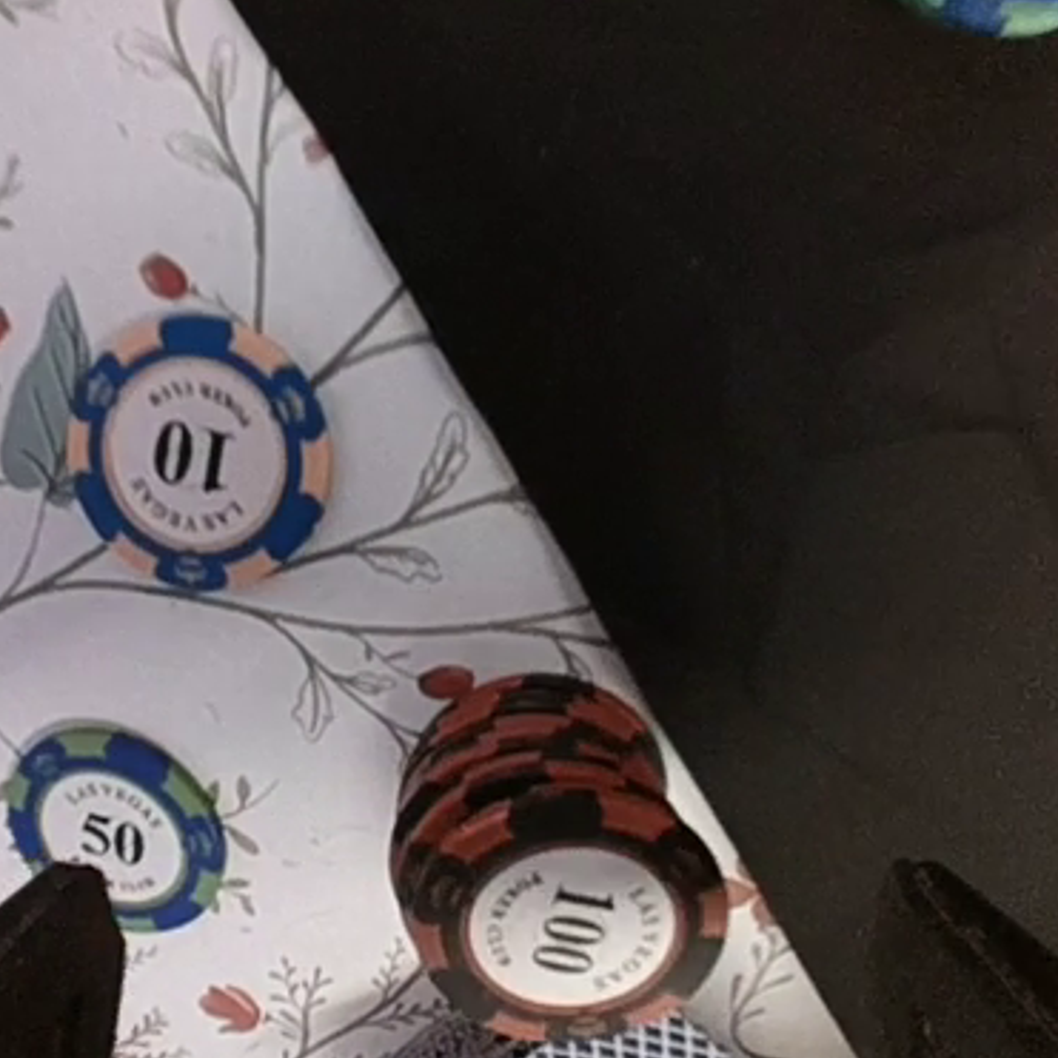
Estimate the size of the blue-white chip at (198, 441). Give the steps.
True span ≈ 3.9 cm
Opposite edges: (198, 315), (198, 588)
Span in the image = 588 − 315 = 273 px
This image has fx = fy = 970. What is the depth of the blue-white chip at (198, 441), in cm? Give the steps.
Depth = focal length × true span / span in the image = 970 × 3.9 / 273 = 13.9 cm
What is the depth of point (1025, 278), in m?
0.125
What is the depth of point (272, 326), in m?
0.133
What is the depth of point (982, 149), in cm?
12.3
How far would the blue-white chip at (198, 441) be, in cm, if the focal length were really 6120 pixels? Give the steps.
Depth = focal length × true span / span in the image = 6120 × 3.9 / 273 = 87.4 cm
